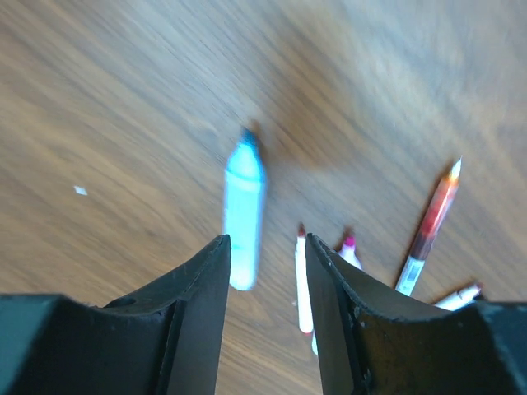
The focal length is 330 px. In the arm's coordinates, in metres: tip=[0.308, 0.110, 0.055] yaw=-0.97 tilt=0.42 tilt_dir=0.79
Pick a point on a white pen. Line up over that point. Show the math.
White pen: at (300, 291)
Where the gripper would land: (274, 194)
Error right in the image: about 0.019 m
Error up in the image: about -0.068 m
Image right, in the arm's axes = (cos(yaw), sin(yaw)) = (cos(-0.97), sin(-0.97)) = (0.565, -0.825)
Image up, in the arm's axes = (-sin(yaw), cos(yaw)) = (0.825, 0.565)
Move = error right * image right + error up * image up = 0.019 * (0.565, -0.825) + (-0.068) * (0.825, 0.565) = (-0.045, -0.054) m
New position = tip + move = (0.308, 0.110) + (-0.045, -0.054) = (0.263, 0.056) m
Length of the move = sqrt((-0.045)^2 + (-0.054)^2) = 0.070 m
Already lined up (within 0.02 m)? 0.070 >= 0.02, so no
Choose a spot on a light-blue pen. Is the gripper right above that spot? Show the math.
Light-blue pen: at (245, 178)
Where the gripper would land: (274, 194)
Error right in the image: about -0.014 m
Error up in the image: about 0.018 m
Image right, in the arm's axes = (cos(yaw), sin(yaw)) = (cos(-0.97), sin(-0.97)) = (0.565, -0.825)
Image up, in the arm's axes = (-sin(yaw), cos(yaw)) = (0.825, 0.565)
Move = error right * image right + error up * image up = -0.014 * (0.565, -0.825) + 0.018 * (0.825, 0.565) = (0.007, 0.022) m
New position = tip + move = (0.308, 0.110) + (0.007, 0.022) = (0.315, 0.132) m
Length of the move = sqrt(0.007^2 + 0.022^2) = 0.023 m
Lined up (within 0.02 m)? 0.023 >= 0.02, so no
